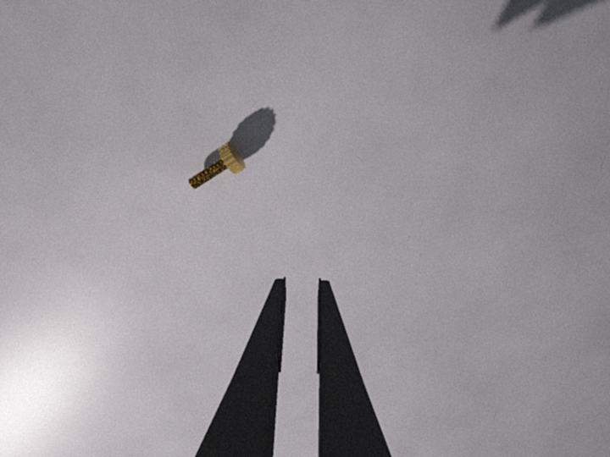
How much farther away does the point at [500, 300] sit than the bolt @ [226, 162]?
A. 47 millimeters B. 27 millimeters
A
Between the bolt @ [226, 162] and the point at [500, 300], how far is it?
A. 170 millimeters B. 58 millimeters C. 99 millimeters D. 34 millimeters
A
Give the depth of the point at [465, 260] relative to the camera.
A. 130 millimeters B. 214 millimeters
B
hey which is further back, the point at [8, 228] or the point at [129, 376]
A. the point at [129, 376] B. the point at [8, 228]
A
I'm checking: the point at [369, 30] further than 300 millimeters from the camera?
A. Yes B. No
B
